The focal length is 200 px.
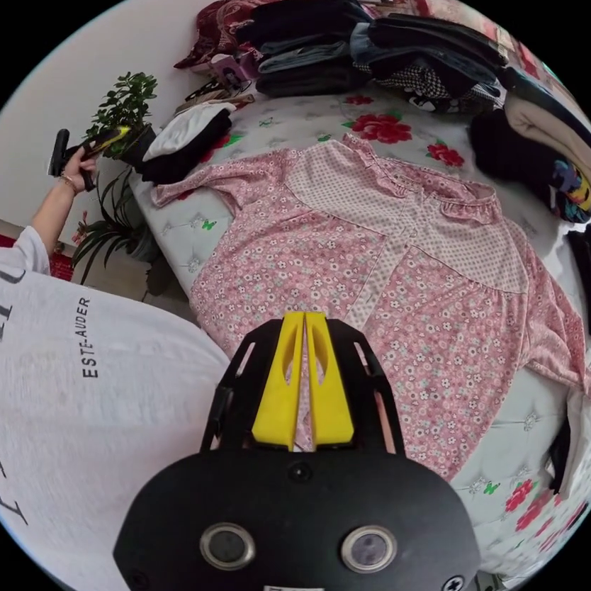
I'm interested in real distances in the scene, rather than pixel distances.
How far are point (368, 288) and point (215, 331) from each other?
25.9 cm

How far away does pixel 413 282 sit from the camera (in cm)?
24.9

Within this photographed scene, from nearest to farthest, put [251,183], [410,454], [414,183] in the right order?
[410,454], [414,183], [251,183]

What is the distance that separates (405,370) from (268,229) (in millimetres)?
300

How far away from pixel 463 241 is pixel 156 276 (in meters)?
1.371

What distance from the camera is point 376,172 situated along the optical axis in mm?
300

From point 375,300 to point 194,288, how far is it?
32.5cm

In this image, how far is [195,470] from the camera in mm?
37

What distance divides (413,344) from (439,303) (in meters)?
0.068

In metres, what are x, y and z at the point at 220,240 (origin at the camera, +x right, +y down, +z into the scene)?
(-0.143, -0.107, 0.361)

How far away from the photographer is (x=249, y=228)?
0.342 meters

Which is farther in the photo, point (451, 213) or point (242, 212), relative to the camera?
point (242, 212)

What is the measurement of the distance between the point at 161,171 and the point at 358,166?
0.528 m

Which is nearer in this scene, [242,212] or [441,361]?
[441,361]

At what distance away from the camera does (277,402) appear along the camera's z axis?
2.57 inches

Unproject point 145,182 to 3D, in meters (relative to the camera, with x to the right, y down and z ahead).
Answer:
(-0.599, -0.475, 0.602)

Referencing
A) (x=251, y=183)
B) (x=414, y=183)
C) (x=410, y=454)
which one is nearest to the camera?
(x=410, y=454)

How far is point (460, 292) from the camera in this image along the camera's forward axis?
0.222 m

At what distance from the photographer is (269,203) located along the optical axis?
35.2 centimetres

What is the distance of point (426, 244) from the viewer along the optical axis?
0.254 meters

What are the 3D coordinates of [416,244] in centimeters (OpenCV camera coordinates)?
(17.7, -7.8, 25.8)

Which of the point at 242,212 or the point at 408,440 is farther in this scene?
the point at 242,212

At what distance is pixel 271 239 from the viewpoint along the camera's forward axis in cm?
33.0
